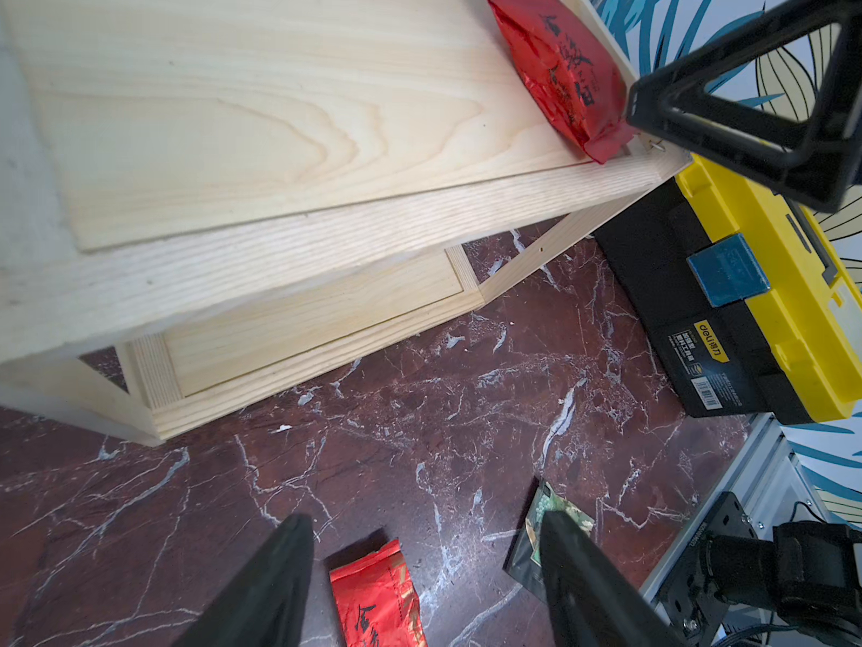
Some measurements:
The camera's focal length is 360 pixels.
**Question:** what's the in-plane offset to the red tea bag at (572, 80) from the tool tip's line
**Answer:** Right 0.071 m, up 0.106 m.

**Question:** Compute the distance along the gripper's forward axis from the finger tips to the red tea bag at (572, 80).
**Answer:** Around 0.144 m.

